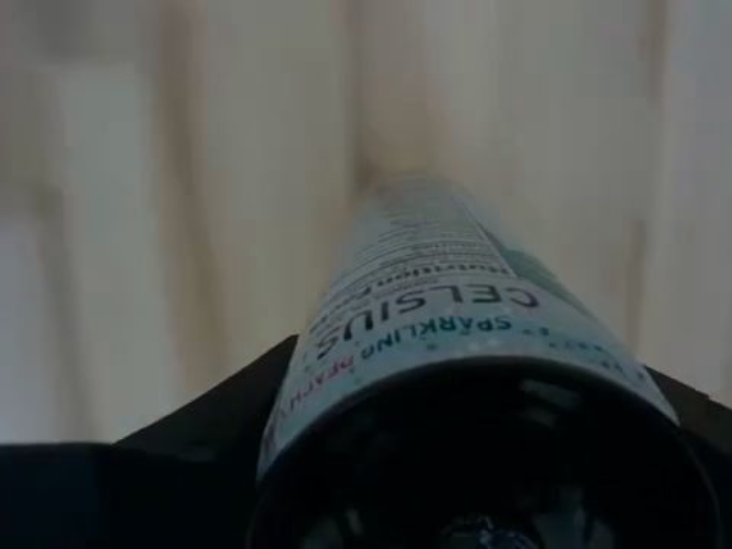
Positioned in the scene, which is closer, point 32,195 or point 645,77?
point 645,77

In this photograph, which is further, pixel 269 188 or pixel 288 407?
pixel 269 188

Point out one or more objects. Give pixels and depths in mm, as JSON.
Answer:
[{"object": "can", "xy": [439, 330], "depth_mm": 59}]

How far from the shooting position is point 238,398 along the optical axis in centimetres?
7.5

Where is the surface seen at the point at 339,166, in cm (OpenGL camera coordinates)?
(-1.2, 4.9, -22.8)

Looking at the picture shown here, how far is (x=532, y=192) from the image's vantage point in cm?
22.4

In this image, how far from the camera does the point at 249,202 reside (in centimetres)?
23.4

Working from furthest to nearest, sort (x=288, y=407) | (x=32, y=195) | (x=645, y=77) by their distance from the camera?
(x=32, y=195) > (x=645, y=77) > (x=288, y=407)

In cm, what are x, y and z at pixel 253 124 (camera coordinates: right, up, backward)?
(-5.0, 6.7, -22.7)

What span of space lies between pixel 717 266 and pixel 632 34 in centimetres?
11.6

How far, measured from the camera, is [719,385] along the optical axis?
0.770 ft

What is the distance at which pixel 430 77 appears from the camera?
0.713 ft

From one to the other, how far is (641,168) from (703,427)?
0.616ft

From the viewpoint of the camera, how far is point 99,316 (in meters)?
0.249

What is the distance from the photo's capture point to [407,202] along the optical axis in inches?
5.86

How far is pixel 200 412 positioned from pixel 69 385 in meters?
0.228

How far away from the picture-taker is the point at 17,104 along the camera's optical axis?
0.763 ft

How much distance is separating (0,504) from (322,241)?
19.9 centimetres
